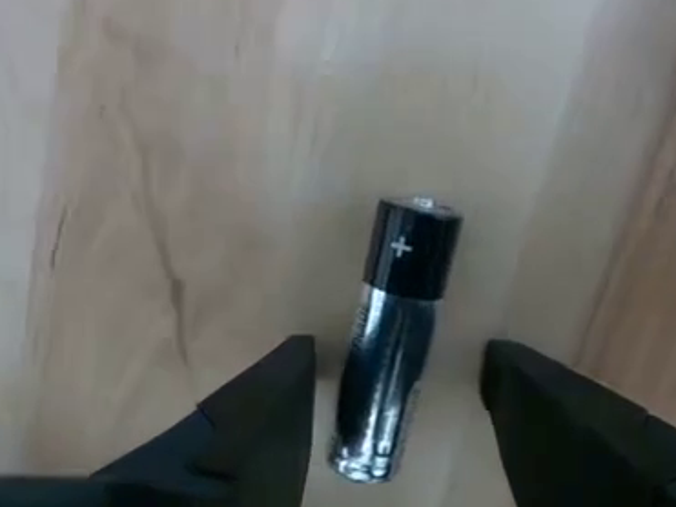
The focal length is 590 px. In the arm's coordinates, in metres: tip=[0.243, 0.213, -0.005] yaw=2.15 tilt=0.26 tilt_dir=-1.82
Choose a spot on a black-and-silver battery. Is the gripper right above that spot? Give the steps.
Black-and-silver battery: pixel (392, 338)
Going straight down, the gripper lands at: (410, 366)
Gap right in the image ~ -0.002 m
Gap up in the image ~ 0.008 m
Image right, in the arm's axes = (cos(yaw), sin(yaw)) = (cos(2.15), sin(2.15)) = (-0.547, 0.837)
Image up, in the arm's axes = (-sin(yaw), cos(yaw)) = (-0.837, -0.547)
Move = gap right * image right + gap up * image up = -0.002 * (-0.547, 0.837) + 0.008 * (-0.837, -0.547) = (-0.006, -0.006) m
Goal = tip + move = (0.243, 0.213) + (-0.006, -0.006) = (0.237, 0.207) m
Distance to move = sqrt((-0.006)**2 + (-0.006)**2) = 0.008 m
Lined up (within 0.02 m)? 0.008 < 0.02, so yes
